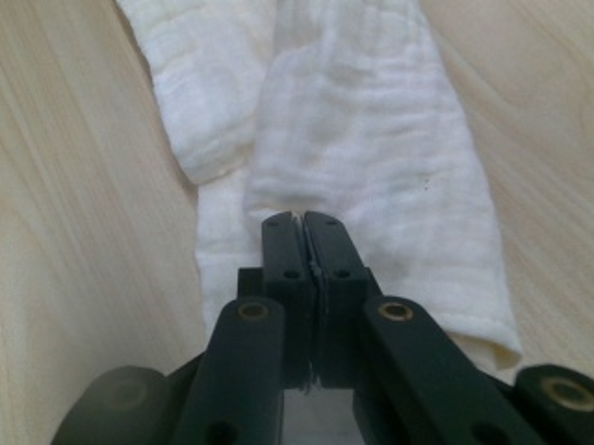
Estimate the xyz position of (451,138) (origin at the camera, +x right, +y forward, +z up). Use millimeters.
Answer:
(36, 98, 20)

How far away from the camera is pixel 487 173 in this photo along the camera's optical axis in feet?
0.409

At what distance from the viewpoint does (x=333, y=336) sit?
0.073 m

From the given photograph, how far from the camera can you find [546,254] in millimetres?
115

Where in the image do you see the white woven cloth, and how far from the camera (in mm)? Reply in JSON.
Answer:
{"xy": [351, 119], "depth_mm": 102}

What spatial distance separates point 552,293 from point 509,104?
60mm

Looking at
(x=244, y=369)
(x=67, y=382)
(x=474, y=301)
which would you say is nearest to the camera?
(x=244, y=369)

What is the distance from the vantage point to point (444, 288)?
0.287 ft

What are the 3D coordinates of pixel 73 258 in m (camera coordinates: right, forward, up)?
(-0.069, 0.119, -0.011)

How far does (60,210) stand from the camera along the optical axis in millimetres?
125

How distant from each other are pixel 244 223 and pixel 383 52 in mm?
58

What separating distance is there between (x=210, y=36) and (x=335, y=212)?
91 mm

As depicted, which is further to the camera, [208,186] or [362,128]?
[208,186]

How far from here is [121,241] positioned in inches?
4.74

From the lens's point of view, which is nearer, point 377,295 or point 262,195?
point 377,295

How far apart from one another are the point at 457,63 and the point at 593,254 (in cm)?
7.1

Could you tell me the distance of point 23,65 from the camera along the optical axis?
0.485 ft

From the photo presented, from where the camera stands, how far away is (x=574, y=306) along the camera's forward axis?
110mm
